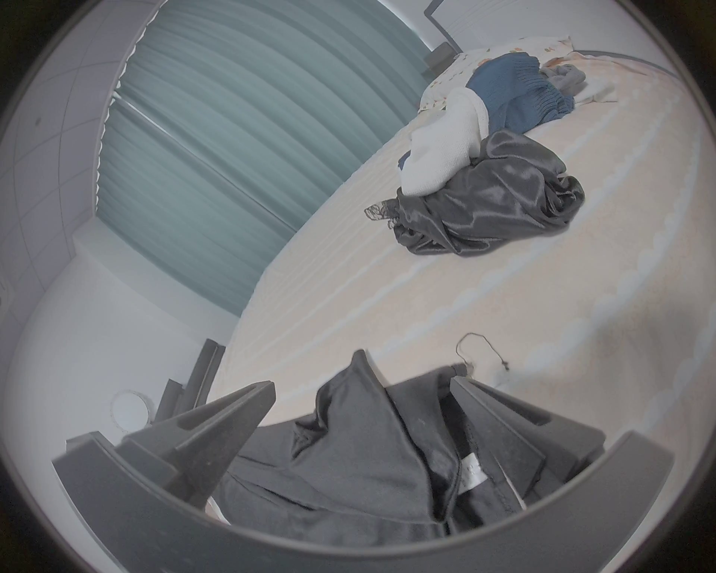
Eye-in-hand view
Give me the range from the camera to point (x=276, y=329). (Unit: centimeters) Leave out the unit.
51.4
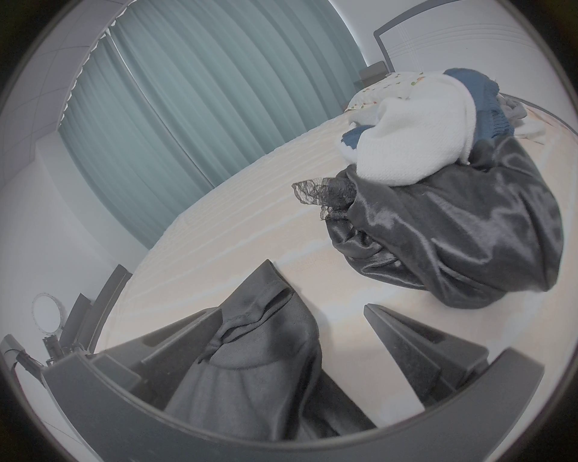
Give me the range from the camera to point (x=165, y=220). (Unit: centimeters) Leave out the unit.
158.9
